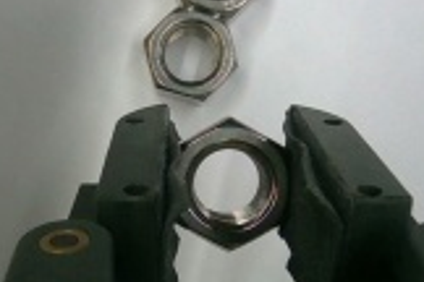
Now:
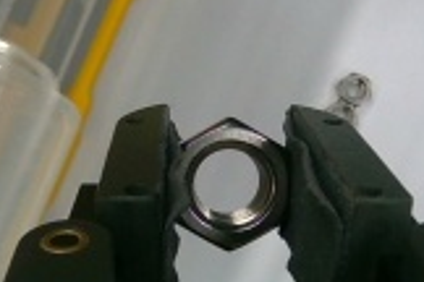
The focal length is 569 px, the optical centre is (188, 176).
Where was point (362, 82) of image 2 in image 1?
out of view
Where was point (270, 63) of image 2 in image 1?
out of view
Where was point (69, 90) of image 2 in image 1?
out of view
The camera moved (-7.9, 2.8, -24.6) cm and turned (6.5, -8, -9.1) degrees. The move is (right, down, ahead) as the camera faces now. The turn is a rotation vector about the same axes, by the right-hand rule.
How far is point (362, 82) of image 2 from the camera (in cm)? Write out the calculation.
Same point in image 1: out of view, so can't triangulate
Estimated depth ≈ 38.5 cm
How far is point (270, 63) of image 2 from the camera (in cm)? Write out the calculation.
Same point in image 1: out of view, so can't triangulate
Estimated depth ≈ 39.8 cm
